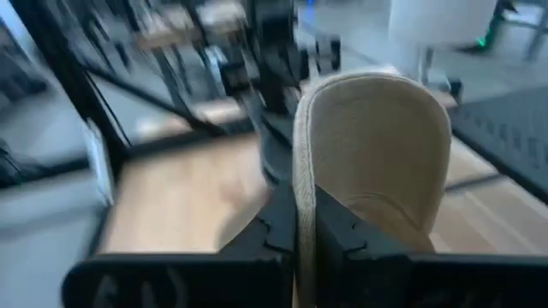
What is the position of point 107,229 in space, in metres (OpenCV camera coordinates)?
(-0.287, 0.131, 0.475)

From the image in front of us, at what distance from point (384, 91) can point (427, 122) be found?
29 mm

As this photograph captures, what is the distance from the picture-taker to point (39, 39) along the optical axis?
460 millimetres

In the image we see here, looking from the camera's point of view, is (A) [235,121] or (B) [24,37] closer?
(B) [24,37]

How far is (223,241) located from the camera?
39.7 cm

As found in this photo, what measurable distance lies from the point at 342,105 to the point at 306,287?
0.091 m

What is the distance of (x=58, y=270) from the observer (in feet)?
1.375

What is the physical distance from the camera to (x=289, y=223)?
0.074 m

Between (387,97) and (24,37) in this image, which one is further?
(24,37)

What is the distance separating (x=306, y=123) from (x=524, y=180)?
0.823 feet

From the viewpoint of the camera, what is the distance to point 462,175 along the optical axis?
17.93 inches

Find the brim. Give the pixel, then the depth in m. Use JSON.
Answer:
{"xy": [377, 145], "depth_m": 0.158}

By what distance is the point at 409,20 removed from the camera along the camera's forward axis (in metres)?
0.463

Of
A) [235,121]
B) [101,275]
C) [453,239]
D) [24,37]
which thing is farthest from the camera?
[235,121]

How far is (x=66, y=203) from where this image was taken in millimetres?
548

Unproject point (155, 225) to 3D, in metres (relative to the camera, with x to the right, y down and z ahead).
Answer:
(-0.201, 0.121, 0.468)

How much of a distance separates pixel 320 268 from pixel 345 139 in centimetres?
8.9

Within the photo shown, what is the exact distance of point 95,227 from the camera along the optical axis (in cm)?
48.1
